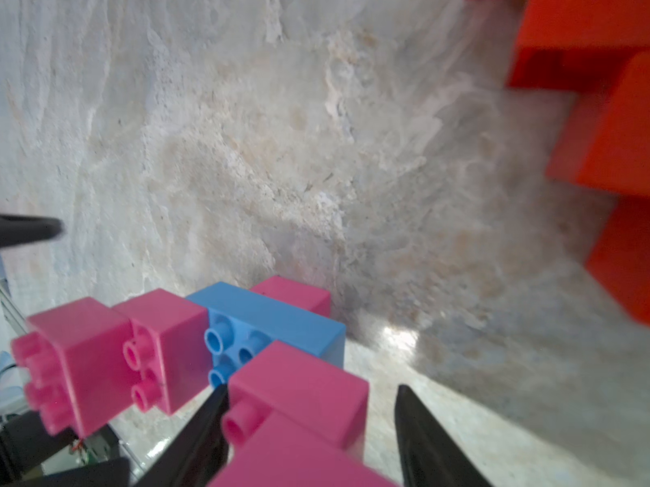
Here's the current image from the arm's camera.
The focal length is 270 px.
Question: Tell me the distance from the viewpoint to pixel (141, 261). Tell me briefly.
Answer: About 7.6 in from the camera.

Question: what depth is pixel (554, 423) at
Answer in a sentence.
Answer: It's 3.4 in away.

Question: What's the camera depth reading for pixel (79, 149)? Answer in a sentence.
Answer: That's 8.1 in.

